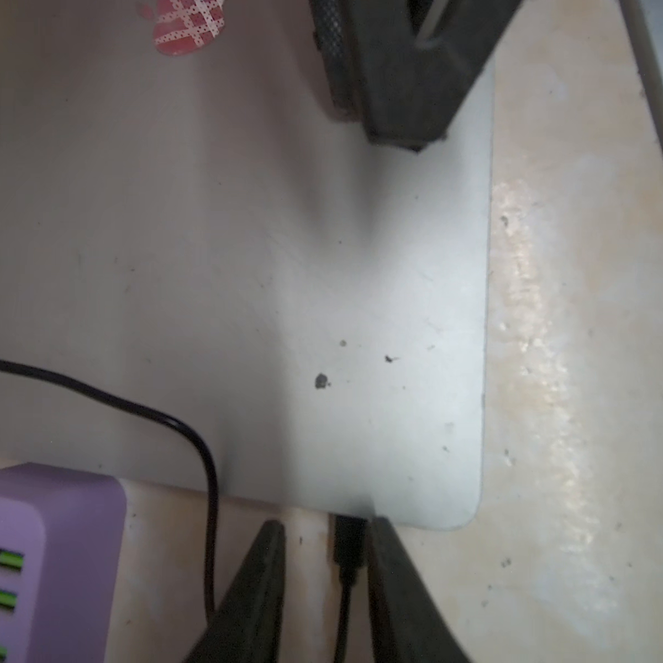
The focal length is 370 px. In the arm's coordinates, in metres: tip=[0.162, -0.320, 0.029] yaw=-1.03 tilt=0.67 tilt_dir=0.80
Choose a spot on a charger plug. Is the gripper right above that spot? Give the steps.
Charger plug: pixel (351, 542)
Where the gripper would land: (329, 522)
Error right in the picture ≈ 0.005 m
Error up in the picture ≈ -0.004 m
Picture right, in the arm's axes = (cos(yaw), sin(yaw)) = (cos(-1.03), sin(-1.03)) = (0.515, -0.857)
Picture up, in the arm's axes = (-sin(yaw), cos(yaw)) = (0.857, 0.515)
Move = error right × picture right + error up × picture up = 0.005 × (0.515, -0.857) + (-0.004) × (0.857, 0.515) = (-0.001, -0.006) m
Goal = tip + move = (0.162, -0.320) + (-0.001, -0.006) = (0.161, -0.326) m
Length of the move = √((-0.001)² + (-0.006)²) = 0.006 m
Lined up (within 0.02 m)? 0.006 < 0.02, so yes
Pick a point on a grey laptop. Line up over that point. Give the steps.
Grey laptop: pixel (188, 258)
Where the gripper would land: (329, 522)
Error right in the picture ≈ -0.045 m
Error up in the picture ≈ 0.075 m
Picture right, in the arm's axes = (cos(yaw), sin(yaw)) = (cos(-1.03), sin(-1.03)) = (0.515, -0.857)
Picture up, in the arm's axes = (-sin(yaw), cos(yaw)) = (0.857, 0.515)
Move = error right × picture right + error up × picture up = -0.045 × (0.515, -0.857) + 0.075 × (0.857, 0.515) = (0.041, 0.077) m
Goal = tip + move = (0.162, -0.320) + (0.041, 0.077) = (0.203, -0.243) m
Length of the move = √(0.041² + 0.077²) = 0.087 m
Lined up before the move (within 0.02 m)? 0.087 ≥ 0.02, so no
